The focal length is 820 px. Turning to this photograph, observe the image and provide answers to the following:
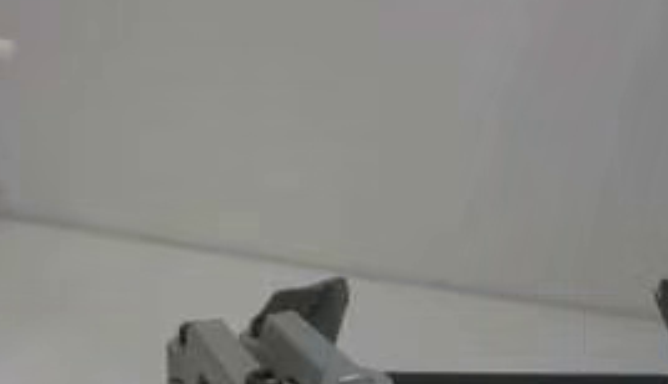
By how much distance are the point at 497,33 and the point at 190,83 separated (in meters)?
0.24

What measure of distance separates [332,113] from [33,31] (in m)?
0.25

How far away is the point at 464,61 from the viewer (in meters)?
0.59

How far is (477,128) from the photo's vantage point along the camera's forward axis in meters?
0.60

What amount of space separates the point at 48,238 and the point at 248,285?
0.17 meters

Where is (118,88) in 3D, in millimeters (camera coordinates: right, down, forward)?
(-167, -83, 675)

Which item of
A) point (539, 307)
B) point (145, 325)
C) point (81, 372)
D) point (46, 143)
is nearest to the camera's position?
point (81, 372)

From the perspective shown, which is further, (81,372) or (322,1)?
(322,1)

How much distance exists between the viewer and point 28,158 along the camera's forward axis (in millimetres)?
711

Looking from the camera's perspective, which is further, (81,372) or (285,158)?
(285,158)

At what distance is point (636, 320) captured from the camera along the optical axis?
607 millimetres

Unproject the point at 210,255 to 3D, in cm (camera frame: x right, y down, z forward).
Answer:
(-9.3, 4.8, 67.3)

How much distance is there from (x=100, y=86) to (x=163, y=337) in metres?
0.24

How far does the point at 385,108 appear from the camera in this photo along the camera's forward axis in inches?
24.40

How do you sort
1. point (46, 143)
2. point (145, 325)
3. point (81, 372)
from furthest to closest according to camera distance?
1. point (46, 143)
2. point (145, 325)
3. point (81, 372)

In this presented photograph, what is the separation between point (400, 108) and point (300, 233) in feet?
0.42

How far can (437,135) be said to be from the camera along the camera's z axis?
2.014ft

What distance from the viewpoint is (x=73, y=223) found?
2.340 ft

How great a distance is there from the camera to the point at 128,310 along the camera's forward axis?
0.57 meters

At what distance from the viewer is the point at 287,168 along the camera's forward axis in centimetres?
65.3

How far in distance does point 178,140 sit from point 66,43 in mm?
117

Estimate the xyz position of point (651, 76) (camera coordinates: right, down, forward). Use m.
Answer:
(0.229, -0.083, 0.559)

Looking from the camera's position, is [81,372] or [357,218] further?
[357,218]
